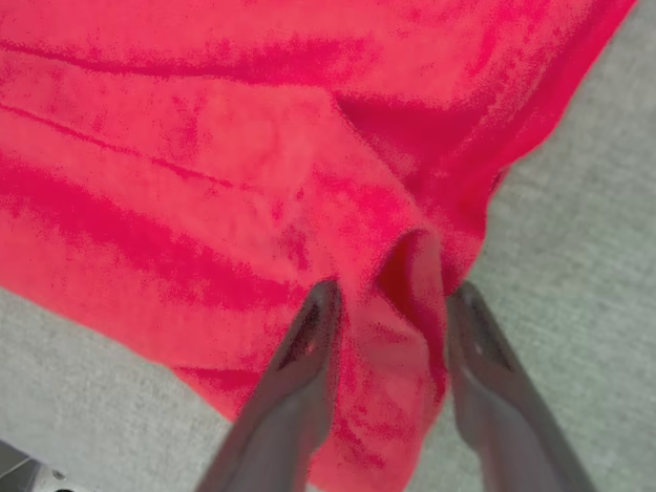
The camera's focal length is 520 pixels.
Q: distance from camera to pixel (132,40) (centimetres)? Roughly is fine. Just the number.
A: 13
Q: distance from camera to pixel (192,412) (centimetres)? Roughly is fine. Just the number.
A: 14
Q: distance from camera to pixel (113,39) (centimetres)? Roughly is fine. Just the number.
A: 13
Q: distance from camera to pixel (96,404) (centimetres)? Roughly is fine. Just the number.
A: 15
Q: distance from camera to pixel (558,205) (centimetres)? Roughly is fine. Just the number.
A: 10
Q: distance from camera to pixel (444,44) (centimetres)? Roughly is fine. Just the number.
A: 11
